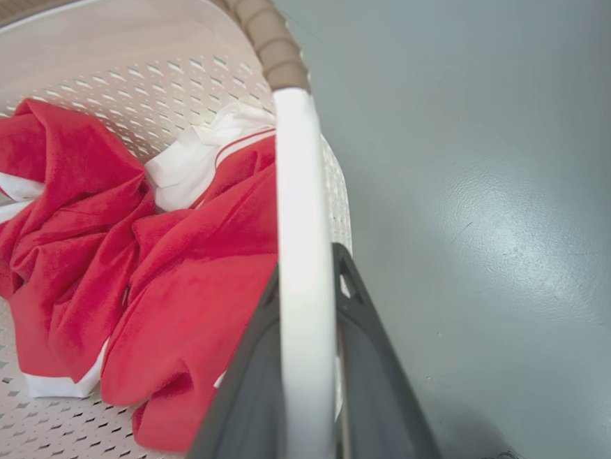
The estimated depth of the point at (168, 203) from the camera is 9 inches.
The picture puts the point at (148, 126) at a depth of 8 inches.
In the depth comparison of the point at (79, 329) and the point at (458, 332), the closer one is the point at (79, 329).
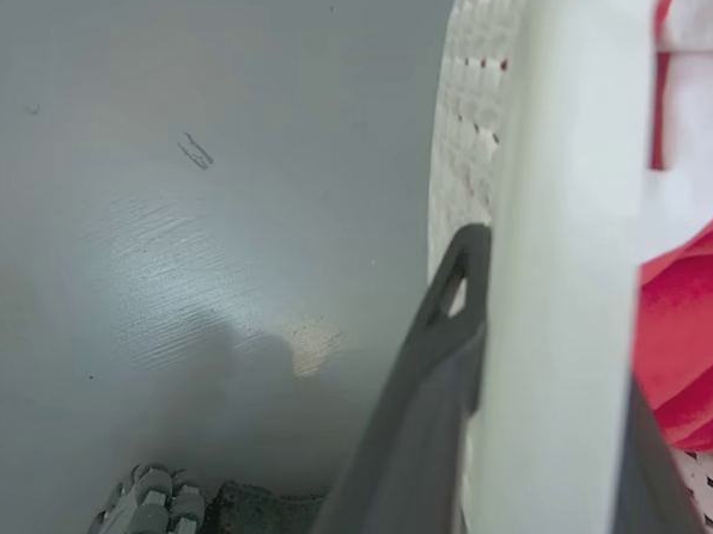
The estimated depth of the point at (367, 381) from the camera is 19 inches.
The picture puts the point at (30, 202) at a depth of 15 inches.
In the depth comparison of the point at (361, 72) and the point at (248, 491), the closer one is the point at (361, 72).
